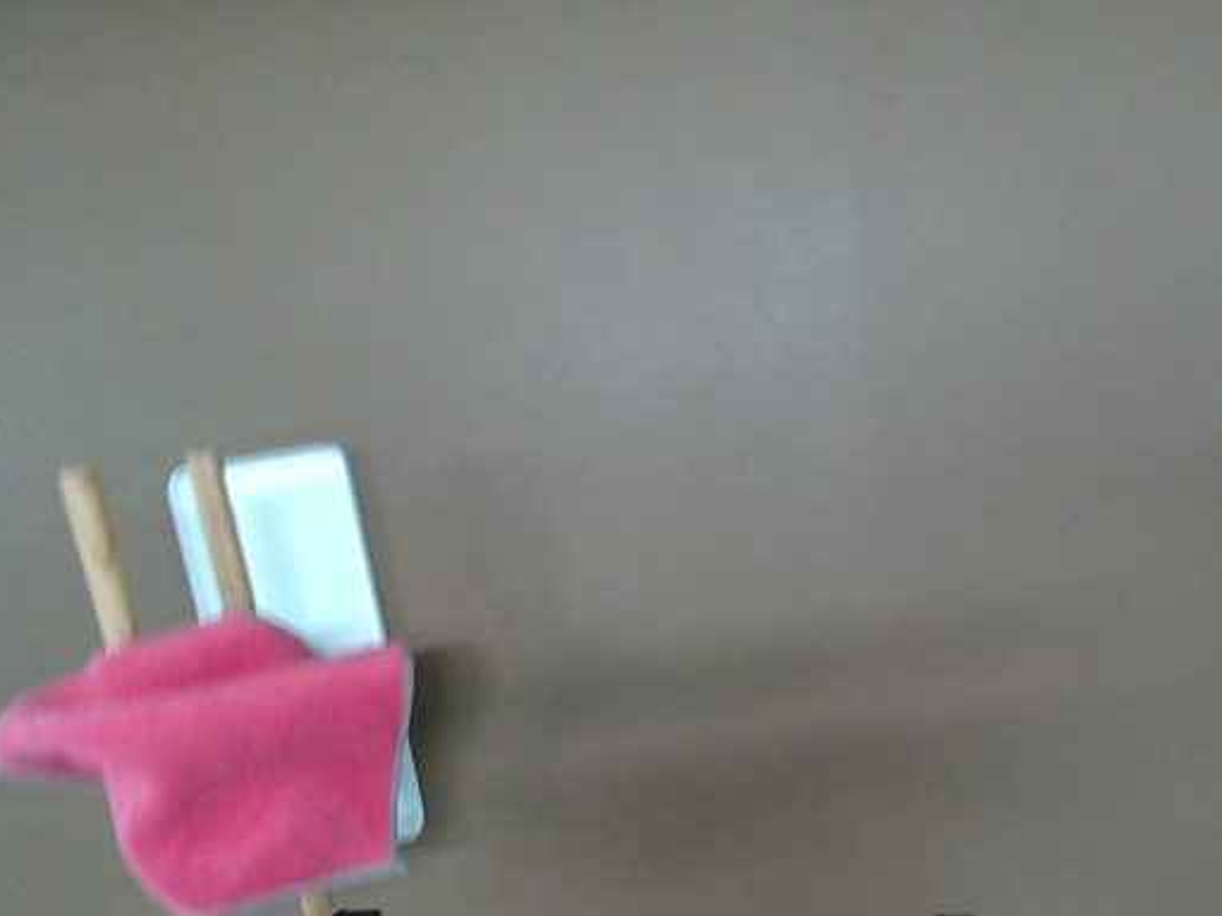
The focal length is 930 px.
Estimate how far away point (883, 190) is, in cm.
51.1
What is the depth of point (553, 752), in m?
0.563
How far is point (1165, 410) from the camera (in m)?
0.524
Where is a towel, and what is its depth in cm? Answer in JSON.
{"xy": [245, 752], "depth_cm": 43.8}
